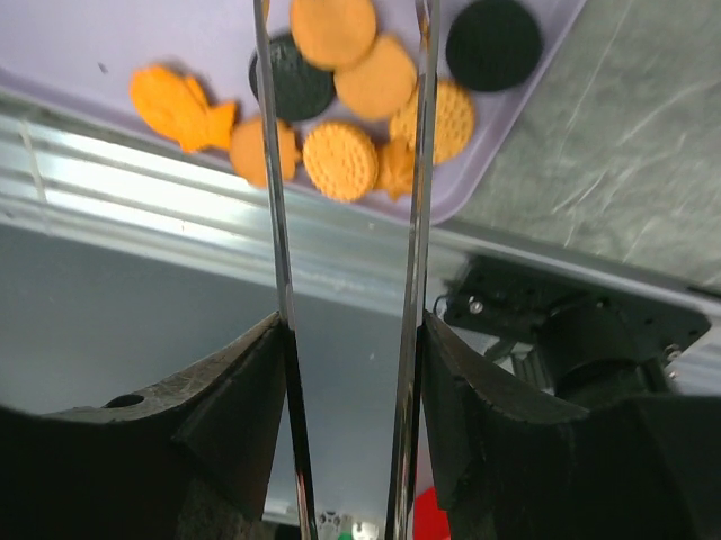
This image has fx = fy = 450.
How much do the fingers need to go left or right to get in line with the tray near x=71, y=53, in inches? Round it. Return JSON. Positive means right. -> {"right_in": -6}
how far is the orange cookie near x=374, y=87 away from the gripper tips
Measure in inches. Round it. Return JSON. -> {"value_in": 5}
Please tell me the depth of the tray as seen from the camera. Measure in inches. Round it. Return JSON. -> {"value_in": 10}
